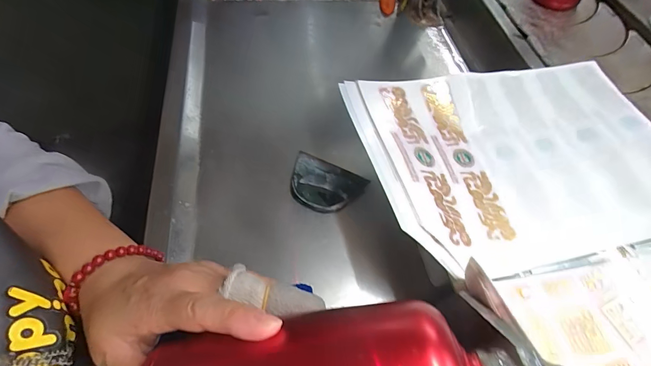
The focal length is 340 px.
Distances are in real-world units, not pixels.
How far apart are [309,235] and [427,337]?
181 millimetres

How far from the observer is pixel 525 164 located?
34.3cm

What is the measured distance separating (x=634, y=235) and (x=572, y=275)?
0.271 feet

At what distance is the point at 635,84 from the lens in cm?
47.3

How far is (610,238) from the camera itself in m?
0.306

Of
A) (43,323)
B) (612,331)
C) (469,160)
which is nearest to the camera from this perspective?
(43,323)

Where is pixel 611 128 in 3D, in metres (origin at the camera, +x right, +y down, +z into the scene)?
(0.304, -0.058, 0.366)

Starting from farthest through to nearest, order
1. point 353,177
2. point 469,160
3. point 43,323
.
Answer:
point 353,177
point 469,160
point 43,323

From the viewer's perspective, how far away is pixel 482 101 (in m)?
0.370

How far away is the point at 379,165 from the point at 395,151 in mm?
26

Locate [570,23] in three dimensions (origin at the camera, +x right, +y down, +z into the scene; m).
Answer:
(0.401, -0.261, 0.563)

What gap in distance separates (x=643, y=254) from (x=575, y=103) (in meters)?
0.170

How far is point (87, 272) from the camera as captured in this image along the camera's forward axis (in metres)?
0.241

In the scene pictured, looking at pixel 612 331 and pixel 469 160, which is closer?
pixel 612 331

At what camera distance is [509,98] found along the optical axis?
0.375 meters

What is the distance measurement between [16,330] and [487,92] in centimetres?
43.5

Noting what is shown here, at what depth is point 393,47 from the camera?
60.8cm

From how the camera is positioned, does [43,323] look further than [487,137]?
No

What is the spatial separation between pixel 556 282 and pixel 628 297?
56 millimetres

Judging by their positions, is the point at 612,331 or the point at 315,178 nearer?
the point at 612,331

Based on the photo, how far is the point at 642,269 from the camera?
11.42 inches

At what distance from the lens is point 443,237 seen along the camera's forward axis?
10.51 inches

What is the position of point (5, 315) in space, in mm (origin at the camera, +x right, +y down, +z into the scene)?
(-180, 74, 193)
